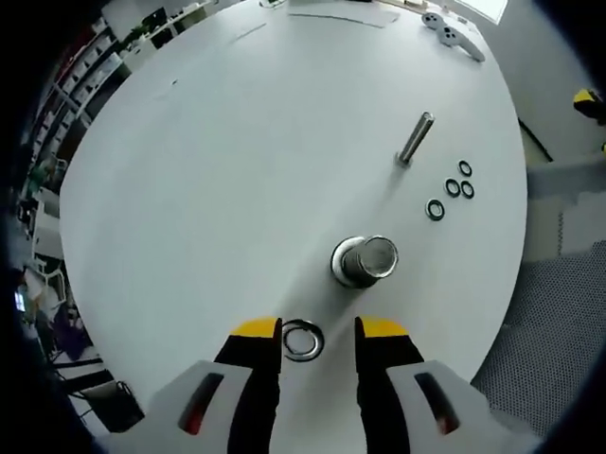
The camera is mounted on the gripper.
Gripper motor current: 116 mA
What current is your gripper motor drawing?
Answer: 116 mA
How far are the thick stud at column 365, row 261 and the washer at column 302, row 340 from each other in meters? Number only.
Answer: 0.094
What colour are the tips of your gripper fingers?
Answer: Yellow and black
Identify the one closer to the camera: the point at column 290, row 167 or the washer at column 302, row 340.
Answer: washer at column 302, row 340
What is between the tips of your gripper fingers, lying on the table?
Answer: A metal ring
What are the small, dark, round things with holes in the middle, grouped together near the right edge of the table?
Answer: Small rings or washers
